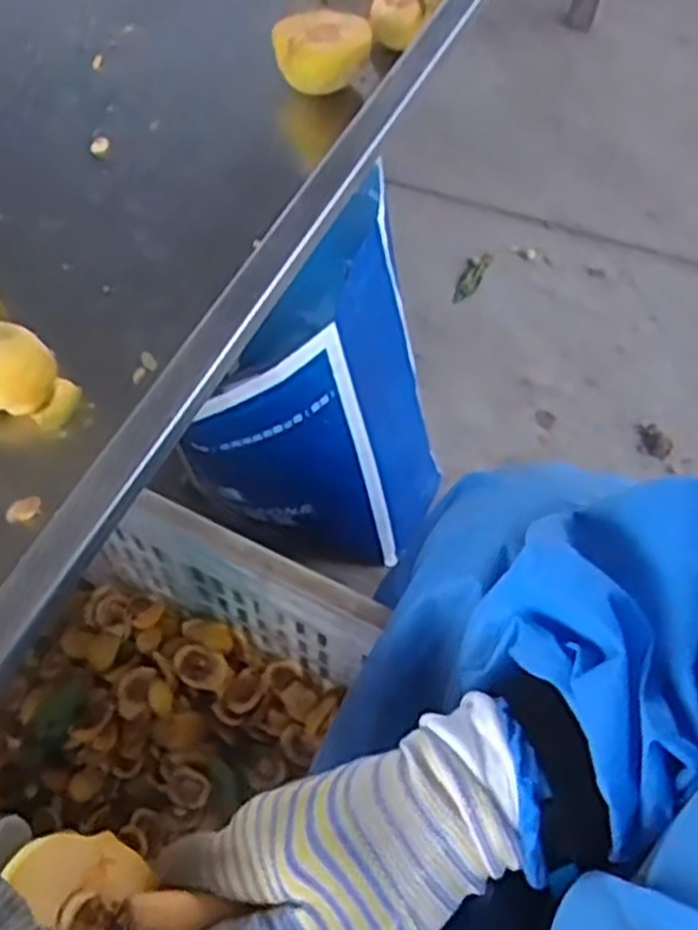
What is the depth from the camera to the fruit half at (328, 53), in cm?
57.8
